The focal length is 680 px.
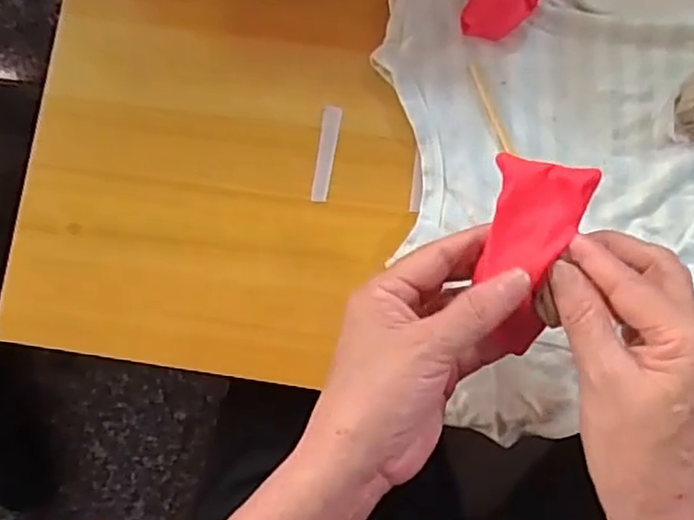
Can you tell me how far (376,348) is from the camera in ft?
1.003

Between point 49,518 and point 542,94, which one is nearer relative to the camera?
point 542,94

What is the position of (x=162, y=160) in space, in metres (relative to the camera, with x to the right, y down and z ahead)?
(-0.114, -0.061, 0.446)

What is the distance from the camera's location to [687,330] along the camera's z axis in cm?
27.2

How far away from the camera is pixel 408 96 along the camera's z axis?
1.370 ft

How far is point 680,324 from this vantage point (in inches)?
10.77

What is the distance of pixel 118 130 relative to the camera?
0.454 meters

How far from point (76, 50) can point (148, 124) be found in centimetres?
6.7

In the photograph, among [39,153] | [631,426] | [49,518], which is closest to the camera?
[631,426]

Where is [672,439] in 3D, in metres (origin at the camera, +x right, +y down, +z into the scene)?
(0.136, 0.075, 0.266)

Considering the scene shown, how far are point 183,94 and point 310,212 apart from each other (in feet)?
0.391

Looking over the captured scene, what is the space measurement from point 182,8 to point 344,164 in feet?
0.517

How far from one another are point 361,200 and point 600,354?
0.615 feet

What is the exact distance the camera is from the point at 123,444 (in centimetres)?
92.3

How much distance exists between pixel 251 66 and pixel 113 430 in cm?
63.6

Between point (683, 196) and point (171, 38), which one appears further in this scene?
point (171, 38)

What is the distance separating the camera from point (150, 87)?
465mm

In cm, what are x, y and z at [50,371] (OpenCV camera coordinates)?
(-39.5, 15.4, 94.7)

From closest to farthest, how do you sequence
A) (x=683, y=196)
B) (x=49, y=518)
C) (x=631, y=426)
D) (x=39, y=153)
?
1. (x=631, y=426)
2. (x=683, y=196)
3. (x=39, y=153)
4. (x=49, y=518)

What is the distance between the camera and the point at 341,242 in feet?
1.362

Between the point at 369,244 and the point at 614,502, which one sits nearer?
the point at 614,502

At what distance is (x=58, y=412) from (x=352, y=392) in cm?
76.7

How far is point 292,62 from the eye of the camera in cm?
45.5
